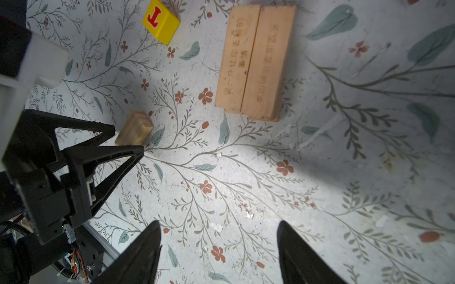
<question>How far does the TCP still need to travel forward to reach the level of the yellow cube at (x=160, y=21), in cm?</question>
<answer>14.1</answer>
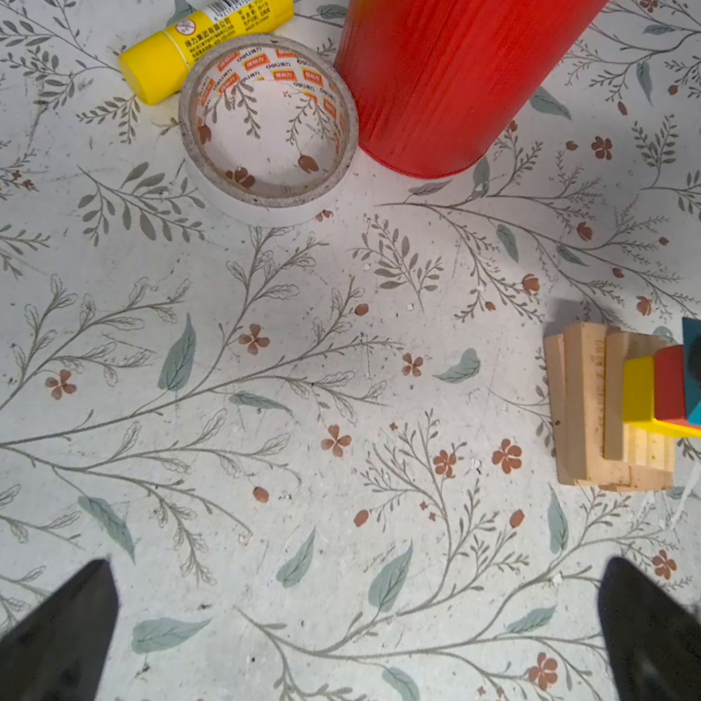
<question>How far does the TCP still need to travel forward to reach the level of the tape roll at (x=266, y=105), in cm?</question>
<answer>23.4</answer>
